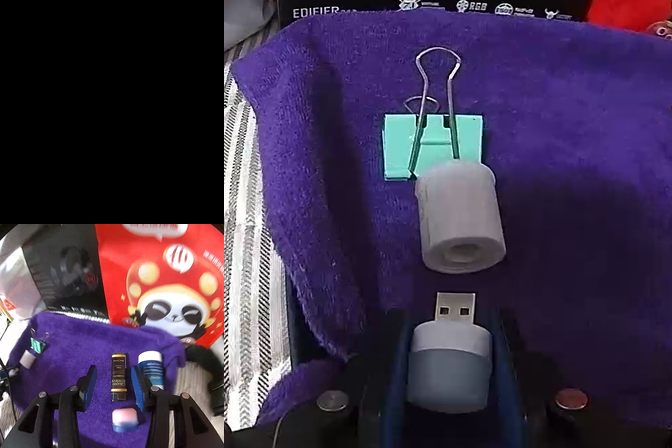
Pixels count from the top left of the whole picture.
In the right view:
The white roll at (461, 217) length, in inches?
Best guess, 1.6 inches.

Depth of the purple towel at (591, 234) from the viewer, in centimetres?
It's roughly 17.1 centimetres from the lens.

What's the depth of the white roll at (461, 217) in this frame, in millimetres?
Somewhere near 134 millimetres.

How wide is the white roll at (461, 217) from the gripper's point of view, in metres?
Something like 0.027 metres.

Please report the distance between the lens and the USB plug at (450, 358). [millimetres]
Roughly 101 millimetres from the viewpoint.

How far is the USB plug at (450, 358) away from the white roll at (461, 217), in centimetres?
Looks like 4.8 centimetres.

